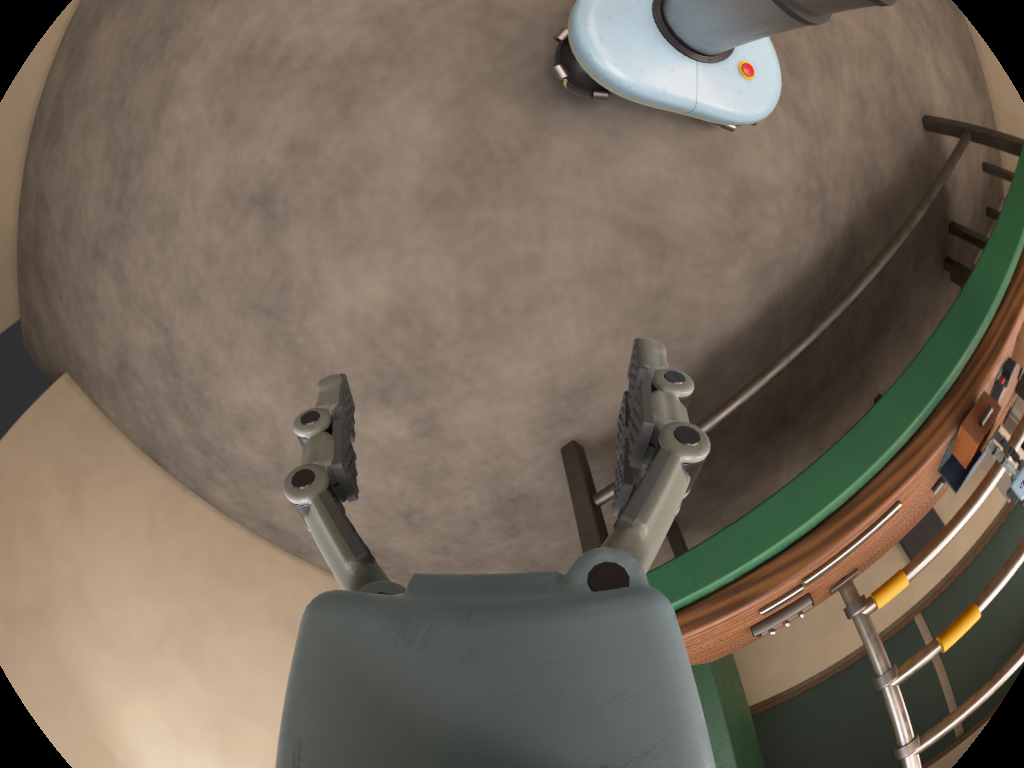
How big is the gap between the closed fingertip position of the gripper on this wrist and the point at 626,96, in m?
0.72

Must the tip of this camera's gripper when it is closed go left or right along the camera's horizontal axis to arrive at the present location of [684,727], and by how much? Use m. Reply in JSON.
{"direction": "right", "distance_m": 0.035}

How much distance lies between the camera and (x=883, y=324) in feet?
3.45

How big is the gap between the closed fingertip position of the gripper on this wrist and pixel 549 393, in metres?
1.02

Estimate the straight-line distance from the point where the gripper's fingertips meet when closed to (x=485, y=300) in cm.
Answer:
85.9

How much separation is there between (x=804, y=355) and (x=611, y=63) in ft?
4.42

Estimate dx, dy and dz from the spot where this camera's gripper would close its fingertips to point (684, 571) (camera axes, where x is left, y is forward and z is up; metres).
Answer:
(-0.393, 0.495, -0.415)

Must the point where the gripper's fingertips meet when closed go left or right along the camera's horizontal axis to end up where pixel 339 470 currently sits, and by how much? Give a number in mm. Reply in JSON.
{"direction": "left", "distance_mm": 42}

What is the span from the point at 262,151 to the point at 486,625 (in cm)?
114.8

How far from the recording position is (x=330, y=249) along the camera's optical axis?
84.6 centimetres

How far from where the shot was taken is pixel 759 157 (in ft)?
2.37

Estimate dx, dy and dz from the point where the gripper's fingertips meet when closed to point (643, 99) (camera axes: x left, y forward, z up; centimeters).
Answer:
(-26.8, 35.2, 55.8)

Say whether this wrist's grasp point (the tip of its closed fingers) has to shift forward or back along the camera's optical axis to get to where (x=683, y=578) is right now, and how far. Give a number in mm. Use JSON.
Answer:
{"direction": "forward", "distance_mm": 486}

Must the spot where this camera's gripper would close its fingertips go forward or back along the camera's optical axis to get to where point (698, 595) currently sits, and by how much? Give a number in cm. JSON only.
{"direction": "forward", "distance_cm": 45.0}

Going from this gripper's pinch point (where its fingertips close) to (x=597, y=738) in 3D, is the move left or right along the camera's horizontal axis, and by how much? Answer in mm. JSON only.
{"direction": "right", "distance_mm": 22}

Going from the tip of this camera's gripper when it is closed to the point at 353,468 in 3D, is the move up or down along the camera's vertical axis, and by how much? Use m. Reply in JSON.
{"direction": "down", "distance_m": 0.028}

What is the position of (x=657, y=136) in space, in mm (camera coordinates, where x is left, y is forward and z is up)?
(-386, 719, 657)

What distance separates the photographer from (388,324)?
0.99 m

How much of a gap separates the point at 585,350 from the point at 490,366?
299 millimetres

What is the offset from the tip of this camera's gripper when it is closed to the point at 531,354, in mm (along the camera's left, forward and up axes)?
(-70, 928, 91)
